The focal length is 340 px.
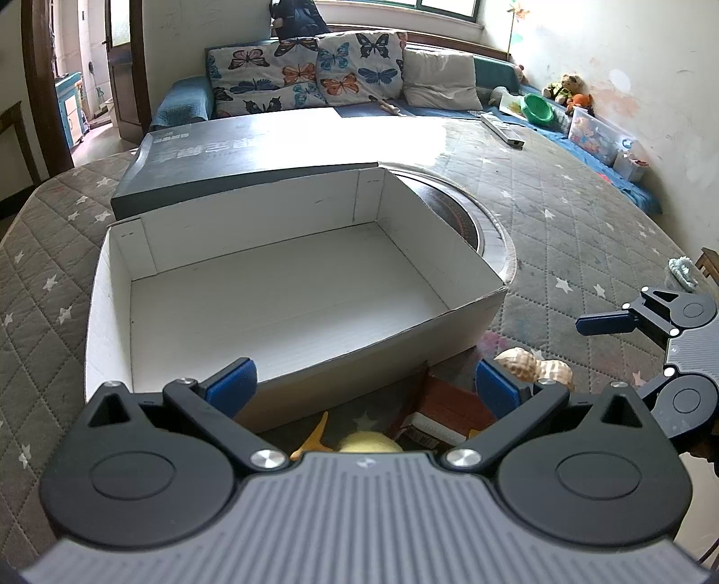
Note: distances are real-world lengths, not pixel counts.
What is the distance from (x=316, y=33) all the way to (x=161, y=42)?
92.0cm

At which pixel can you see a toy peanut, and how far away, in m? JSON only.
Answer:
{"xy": [535, 366], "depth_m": 0.212}

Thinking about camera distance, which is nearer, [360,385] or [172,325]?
[360,385]

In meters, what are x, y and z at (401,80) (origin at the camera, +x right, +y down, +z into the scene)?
(0.216, -1.252, 1.814)

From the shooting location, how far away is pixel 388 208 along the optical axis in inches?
13.40

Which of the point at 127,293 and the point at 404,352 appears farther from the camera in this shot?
the point at 127,293

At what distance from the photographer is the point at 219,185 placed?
0.926 feet

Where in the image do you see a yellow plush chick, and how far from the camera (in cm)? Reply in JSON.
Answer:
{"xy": [369, 443], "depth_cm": 15.5}

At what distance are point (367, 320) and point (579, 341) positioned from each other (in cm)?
20.9

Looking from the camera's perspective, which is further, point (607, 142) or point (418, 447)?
point (607, 142)

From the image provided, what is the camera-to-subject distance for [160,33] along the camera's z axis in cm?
121.5

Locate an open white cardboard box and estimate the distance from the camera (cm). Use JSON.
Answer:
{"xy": [252, 229], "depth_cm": 30.2}

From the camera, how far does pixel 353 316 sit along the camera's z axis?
0.272m

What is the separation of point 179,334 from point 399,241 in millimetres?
225

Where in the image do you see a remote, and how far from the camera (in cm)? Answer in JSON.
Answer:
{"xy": [501, 128], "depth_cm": 67.8}

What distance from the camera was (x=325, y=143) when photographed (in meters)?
0.352

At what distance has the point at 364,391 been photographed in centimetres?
22.0

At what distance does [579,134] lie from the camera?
176.6 centimetres

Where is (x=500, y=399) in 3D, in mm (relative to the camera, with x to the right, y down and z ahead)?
(47, 42, 106)

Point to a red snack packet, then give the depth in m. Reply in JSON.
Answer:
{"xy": [450, 409], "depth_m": 0.196}

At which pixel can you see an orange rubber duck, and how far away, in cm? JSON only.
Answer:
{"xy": [315, 438], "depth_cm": 15.9}

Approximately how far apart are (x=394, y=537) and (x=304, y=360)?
20.7cm

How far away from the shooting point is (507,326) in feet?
0.928
